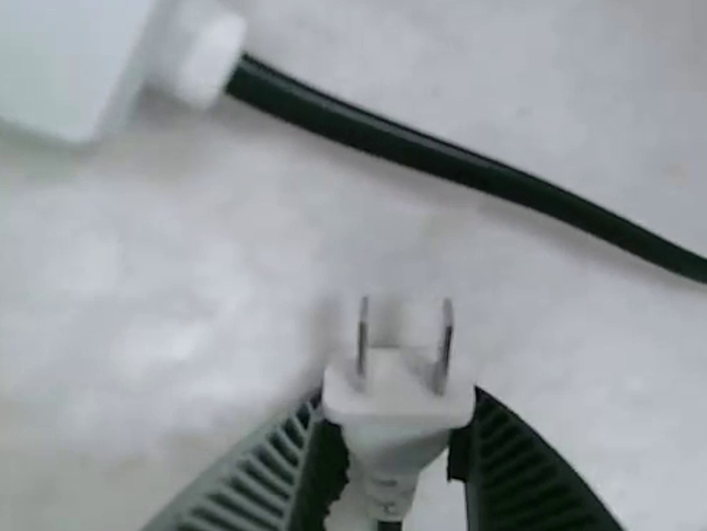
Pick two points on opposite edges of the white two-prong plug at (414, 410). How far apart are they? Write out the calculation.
Physical size ≈ 2.4 cm
Endpoints: (324, 410), (473, 410)
Apparent size = 473 − 324 = 149 px
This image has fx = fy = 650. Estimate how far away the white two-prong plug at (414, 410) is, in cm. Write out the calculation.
Distance from the camera = focal length × physical size / apparent size = 650 × 2.4 / 149 = 10.5 cm
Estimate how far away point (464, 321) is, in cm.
11.7
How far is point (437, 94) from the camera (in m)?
0.090
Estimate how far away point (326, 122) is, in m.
0.085
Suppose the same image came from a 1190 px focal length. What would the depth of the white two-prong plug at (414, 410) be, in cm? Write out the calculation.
Distance from the camera = focal length × physical size / apparent size = 1190 × 2.4 / 149 = 19.2 cm
